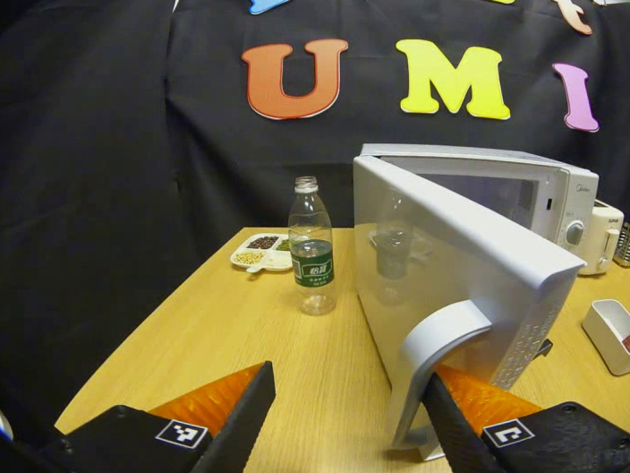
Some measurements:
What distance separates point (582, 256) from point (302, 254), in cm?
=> about 54.2 centimeters
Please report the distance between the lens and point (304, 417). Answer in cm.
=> about 23.7 centimeters
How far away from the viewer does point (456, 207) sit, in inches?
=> about 5.7 inches
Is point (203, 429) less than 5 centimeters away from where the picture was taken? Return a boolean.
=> false
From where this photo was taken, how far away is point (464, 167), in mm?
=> about 351 millimeters
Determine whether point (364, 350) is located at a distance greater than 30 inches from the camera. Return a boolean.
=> false
